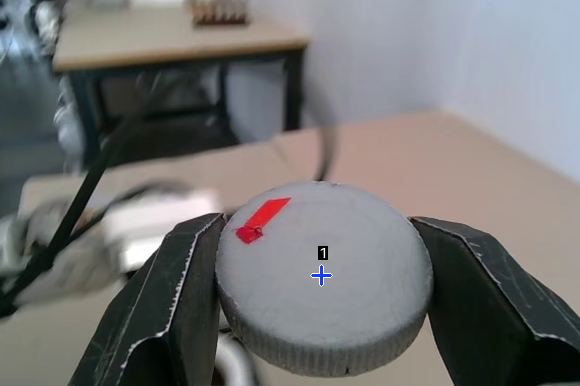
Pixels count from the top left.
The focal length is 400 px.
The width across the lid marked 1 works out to 1.8 inches.
